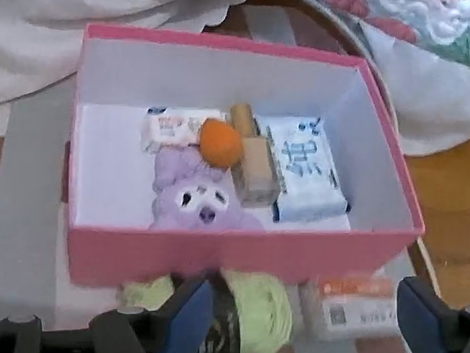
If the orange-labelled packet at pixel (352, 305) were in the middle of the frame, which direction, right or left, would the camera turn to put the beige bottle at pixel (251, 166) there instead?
left
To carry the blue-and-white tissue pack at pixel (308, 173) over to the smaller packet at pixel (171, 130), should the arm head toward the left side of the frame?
yes
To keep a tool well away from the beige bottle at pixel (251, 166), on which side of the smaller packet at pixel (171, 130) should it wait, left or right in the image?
left
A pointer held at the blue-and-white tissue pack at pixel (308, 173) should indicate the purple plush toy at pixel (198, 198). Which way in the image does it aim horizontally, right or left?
left
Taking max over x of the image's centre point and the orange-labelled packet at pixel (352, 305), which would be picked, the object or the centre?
the object
